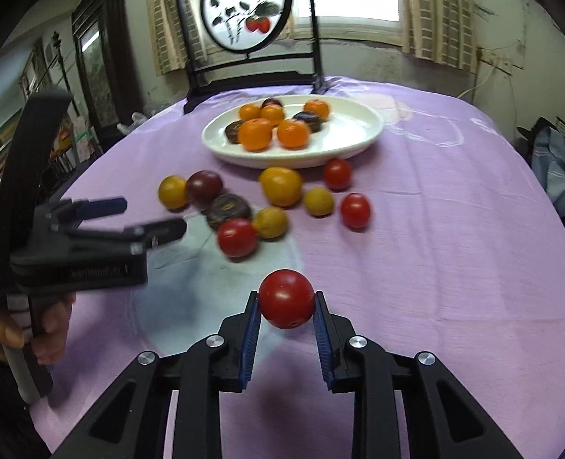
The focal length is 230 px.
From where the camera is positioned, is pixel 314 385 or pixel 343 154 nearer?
pixel 314 385

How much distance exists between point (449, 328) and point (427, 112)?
0.424 metres

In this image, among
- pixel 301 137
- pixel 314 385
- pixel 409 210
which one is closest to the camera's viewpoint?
pixel 314 385

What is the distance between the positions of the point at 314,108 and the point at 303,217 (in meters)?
0.219

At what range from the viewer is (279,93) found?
49.4 cm

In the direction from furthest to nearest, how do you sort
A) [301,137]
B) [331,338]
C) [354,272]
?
[301,137] > [354,272] > [331,338]

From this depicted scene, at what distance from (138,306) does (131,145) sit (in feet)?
1.395

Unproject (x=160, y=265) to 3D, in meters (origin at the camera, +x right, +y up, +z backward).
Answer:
(-0.114, -0.032, -0.193)

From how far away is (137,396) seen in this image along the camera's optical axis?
0.042 metres

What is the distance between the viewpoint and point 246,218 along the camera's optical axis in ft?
0.675

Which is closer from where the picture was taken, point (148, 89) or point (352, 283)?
point (352, 283)

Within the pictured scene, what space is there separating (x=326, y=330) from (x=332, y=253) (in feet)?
0.336

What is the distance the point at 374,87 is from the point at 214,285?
0.563 metres

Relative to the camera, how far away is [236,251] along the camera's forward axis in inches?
6.92

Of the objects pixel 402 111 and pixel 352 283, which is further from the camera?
pixel 402 111

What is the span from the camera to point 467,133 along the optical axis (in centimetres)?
29.5

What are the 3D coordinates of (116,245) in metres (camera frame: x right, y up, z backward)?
(-0.083, -0.007, -0.094)

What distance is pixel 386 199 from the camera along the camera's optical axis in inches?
8.50

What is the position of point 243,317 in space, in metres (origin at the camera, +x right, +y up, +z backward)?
(-0.016, -0.037, -0.091)

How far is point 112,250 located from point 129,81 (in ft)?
5.726

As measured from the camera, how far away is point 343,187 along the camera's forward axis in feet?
0.745

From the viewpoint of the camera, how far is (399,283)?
0.153 metres

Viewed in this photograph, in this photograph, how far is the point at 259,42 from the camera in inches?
15.61
